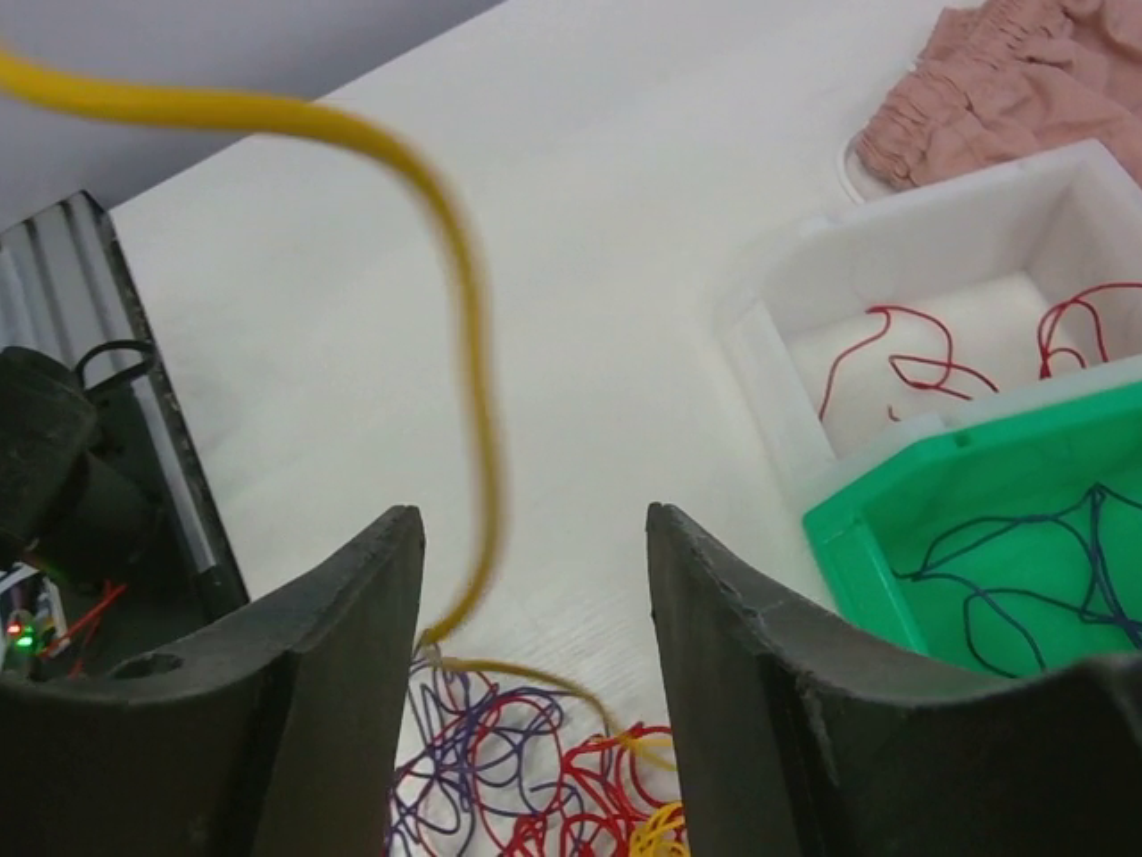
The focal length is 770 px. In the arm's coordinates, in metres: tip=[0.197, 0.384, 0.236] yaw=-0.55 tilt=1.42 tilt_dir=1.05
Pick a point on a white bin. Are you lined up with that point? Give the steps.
White bin: at (975, 249)
Where the gripper would land, going straight down: (621, 724)
Gap right in the picture ≈ 0.192 m
Gap up in the picture ≈ 0.214 m
Picture right, in the arm's axes = (cos(yaw), sin(yaw)) = (cos(-0.55), sin(-0.55)) = (0.853, -0.523)
Picture up, in the arm's axes = (-sin(yaw), cos(yaw)) = (0.523, 0.853)
Move = gap right × picture right + gap up × picture up = 0.192 × (0.853, -0.523) + 0.214 × (0.523, 0.853) = (0.276, 0.082) m
Goal = tip + move = (0.197, 0.384) + (0.276, 0.082) = (0.473, 0.466) m
Distance to move = √(0.276² + 0.082²) = 0.288 m
Lined up (within 0.02 m)? 0.288 ≥ 0.02, so no
